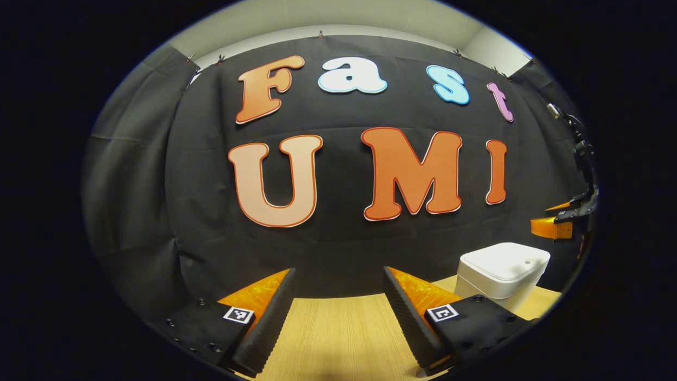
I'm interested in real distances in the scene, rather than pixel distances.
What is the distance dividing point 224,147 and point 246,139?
0.366 feet

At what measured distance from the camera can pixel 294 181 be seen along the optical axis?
0.576 meters

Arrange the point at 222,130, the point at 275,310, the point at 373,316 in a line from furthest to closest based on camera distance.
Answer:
the point at 222,130 → the point at 373,316 → the point at 275,310

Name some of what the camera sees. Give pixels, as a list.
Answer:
- garbage bin (500,270)

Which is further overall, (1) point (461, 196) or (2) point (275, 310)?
(1) point (461, 196)

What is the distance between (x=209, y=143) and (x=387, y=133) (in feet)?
2.312

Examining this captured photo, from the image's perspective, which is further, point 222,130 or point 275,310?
point 222,130

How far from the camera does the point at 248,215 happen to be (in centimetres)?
57.8

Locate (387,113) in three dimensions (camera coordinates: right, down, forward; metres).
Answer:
(0.179, -0.319, 0.560)

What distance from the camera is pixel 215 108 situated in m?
0.551

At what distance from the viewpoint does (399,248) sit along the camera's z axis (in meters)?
0.592

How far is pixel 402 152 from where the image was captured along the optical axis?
0.570 m

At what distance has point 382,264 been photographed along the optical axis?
59.1 centimetres

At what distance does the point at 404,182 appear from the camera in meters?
0.577

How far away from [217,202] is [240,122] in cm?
37.5

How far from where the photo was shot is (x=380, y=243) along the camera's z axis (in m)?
0.591

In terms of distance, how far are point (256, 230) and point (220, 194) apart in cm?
22.3

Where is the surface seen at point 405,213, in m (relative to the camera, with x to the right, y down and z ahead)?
(0.241, 0.093, 0.588)
